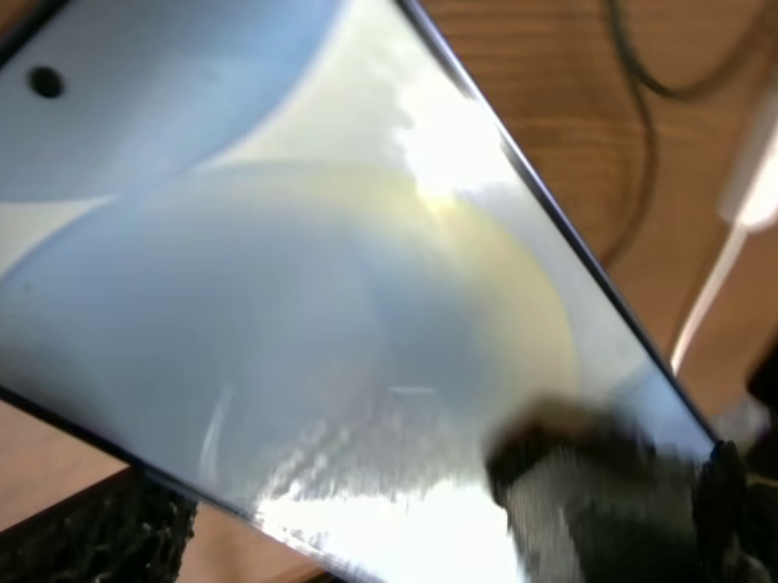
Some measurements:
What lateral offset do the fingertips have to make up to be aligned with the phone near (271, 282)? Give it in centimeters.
2.4 cm to the left
